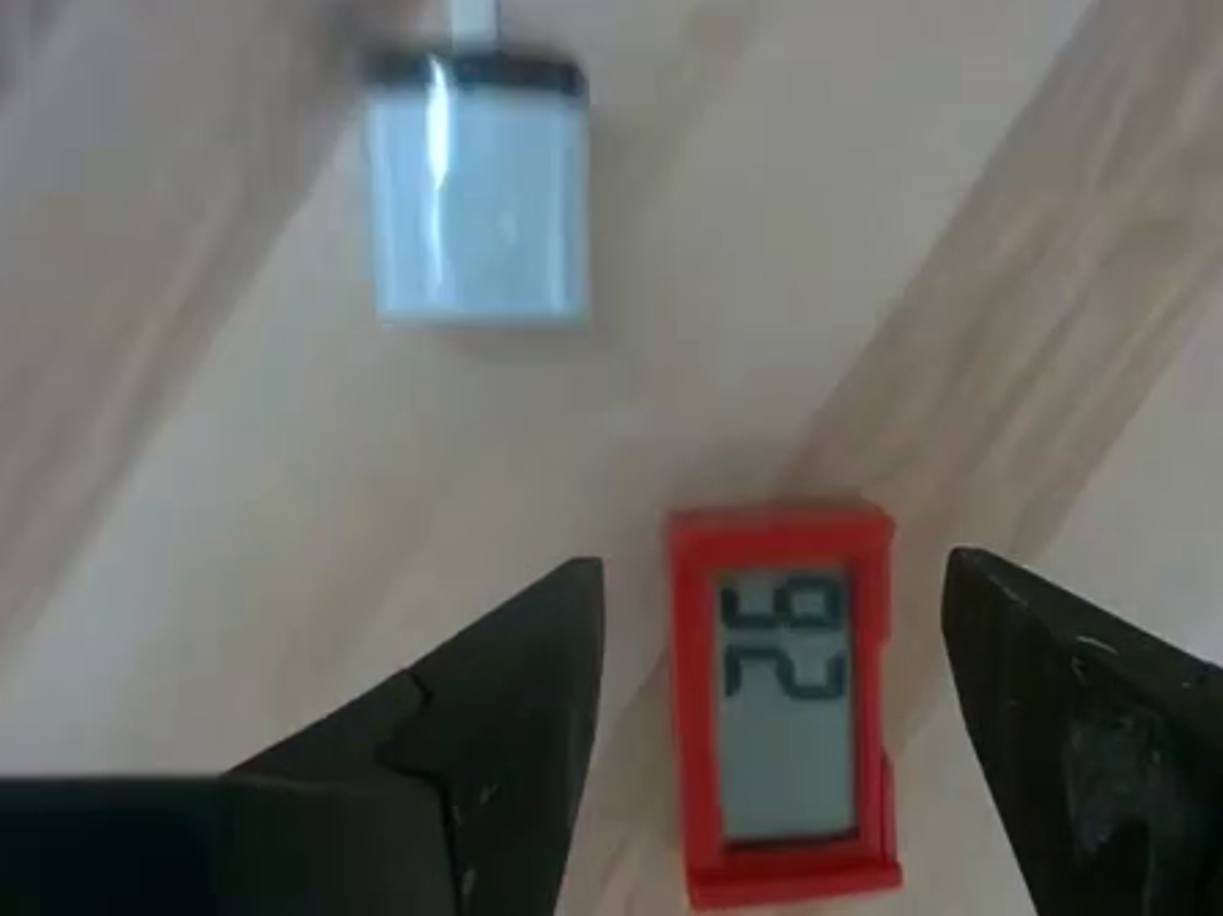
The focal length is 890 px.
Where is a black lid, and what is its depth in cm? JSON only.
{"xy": [475, 67], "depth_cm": 10.9}
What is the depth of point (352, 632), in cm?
14.5
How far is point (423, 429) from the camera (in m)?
0.14
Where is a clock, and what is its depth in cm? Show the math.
Pixel: (782, 569)
Endpoints: (675, 709), (877, 700)
Size in pixels = sqrt((877 - 675)^2 + (709 - 700)^2) = 202 px
Actual size: about 3.2 cm
Distance from the camera = focal length * actual size / size in pixels = 890 * 3.2 / 202 = 14.1 cm
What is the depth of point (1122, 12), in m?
0.14
